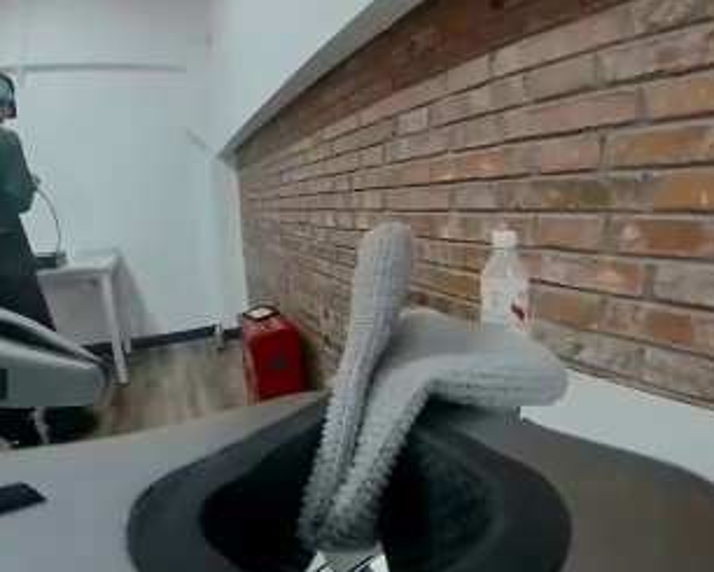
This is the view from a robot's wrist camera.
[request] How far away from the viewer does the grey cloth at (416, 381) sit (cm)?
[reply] ~8.6 cm
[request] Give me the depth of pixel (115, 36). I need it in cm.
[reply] ~190.0 cm
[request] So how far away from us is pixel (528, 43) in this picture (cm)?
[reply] ~45.4 cm
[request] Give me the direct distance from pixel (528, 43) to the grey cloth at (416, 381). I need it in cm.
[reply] ~61.2 cm
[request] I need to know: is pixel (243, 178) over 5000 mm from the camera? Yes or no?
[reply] No
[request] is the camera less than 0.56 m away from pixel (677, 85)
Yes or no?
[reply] Yes
